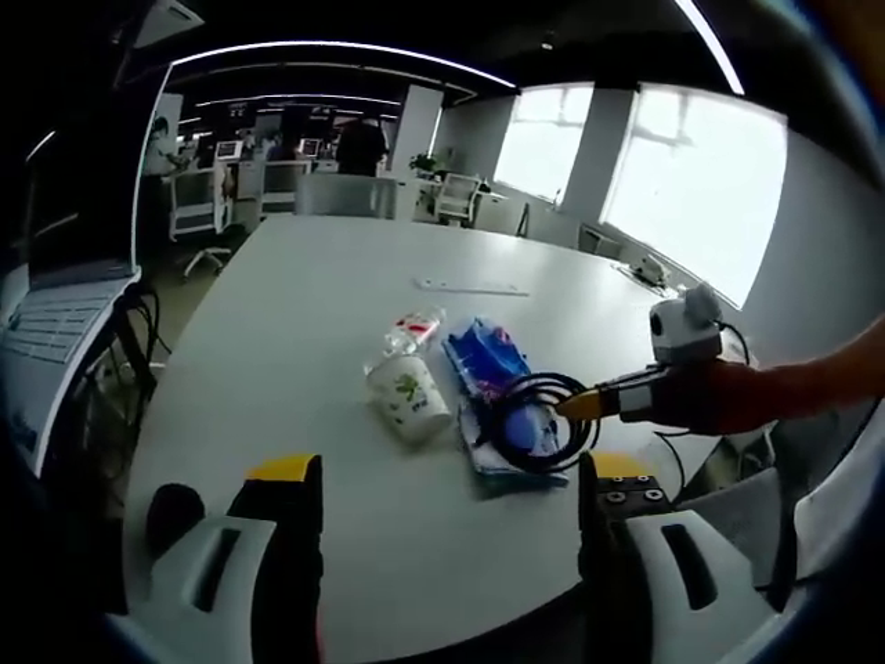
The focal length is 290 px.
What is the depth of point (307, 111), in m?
2.259
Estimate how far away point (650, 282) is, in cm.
145.1
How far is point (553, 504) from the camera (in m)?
0.255
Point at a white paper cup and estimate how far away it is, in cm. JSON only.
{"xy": [404, 390], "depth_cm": 28.3}
